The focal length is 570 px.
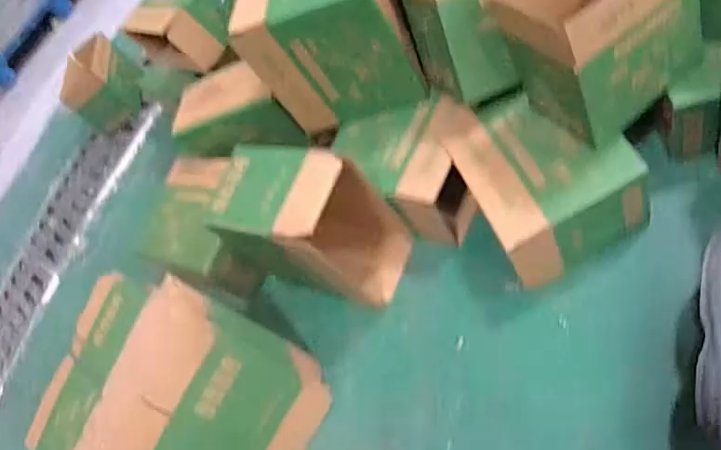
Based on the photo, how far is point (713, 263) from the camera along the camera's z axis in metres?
0.570

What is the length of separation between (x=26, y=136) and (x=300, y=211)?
1.789 metres

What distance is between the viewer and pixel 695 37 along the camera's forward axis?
2.049 feet

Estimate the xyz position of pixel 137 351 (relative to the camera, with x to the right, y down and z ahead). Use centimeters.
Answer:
(-29.3, 15.9, 69.5)

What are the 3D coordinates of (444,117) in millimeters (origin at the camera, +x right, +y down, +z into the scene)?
(123, -159, 827)

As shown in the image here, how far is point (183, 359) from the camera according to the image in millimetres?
703

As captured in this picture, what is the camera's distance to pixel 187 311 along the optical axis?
727 mm

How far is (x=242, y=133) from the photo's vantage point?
96.5cm

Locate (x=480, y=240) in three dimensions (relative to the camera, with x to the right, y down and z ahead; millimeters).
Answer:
(180, 21, 844)

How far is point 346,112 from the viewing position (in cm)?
89.2

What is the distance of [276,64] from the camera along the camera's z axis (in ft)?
2.560

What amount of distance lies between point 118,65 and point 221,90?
0.764 metres

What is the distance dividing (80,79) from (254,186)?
3.003 ft

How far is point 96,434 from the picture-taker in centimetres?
67.2

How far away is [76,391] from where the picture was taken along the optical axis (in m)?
0.831
